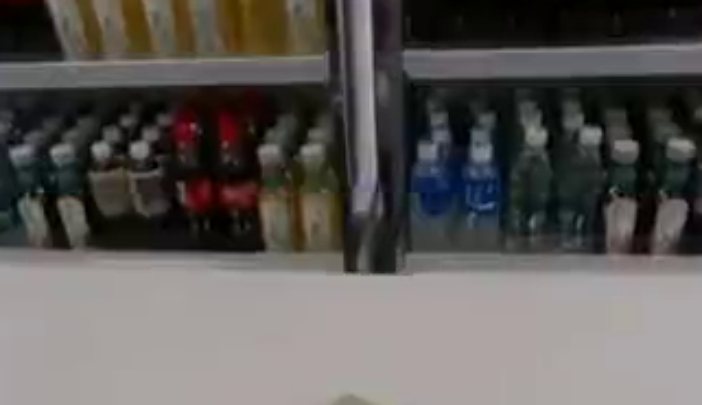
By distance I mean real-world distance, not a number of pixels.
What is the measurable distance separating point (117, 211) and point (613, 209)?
2.687 ft

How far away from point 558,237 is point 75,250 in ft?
2.730

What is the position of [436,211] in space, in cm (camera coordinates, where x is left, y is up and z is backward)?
(-13.6, -1.6, -116.4)

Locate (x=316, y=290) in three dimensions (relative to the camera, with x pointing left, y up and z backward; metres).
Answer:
(0.020, -0.051, -0.421)

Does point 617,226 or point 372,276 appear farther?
point 617,226

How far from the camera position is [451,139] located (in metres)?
1.206

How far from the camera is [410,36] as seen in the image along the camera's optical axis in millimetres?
1082

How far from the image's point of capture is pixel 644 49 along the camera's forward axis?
3.336 ft

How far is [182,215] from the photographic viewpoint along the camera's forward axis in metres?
1.257

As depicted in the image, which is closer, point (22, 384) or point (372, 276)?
point (22, 384)

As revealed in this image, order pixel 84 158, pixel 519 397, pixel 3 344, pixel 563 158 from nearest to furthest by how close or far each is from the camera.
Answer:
pixel 519 397 → pixel 3 344 → pixel 563 158 → pixel 84 158

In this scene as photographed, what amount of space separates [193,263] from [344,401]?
0.915 m

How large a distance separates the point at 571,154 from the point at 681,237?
22.7 cm

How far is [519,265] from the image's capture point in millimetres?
1156

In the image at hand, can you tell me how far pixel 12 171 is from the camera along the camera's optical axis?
1.261 meters

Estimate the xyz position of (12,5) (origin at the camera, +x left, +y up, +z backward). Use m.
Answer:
(0.514, 0.294, -1.155)

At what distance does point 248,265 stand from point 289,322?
0.830 m

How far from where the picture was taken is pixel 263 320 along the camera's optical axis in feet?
1.301

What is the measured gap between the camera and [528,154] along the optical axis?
1108 millimetres

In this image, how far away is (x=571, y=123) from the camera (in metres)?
1.144

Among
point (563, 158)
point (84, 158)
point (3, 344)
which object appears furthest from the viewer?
point (84, 158)

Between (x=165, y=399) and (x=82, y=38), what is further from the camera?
(x=82, y=38)

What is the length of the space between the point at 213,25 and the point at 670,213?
747mm
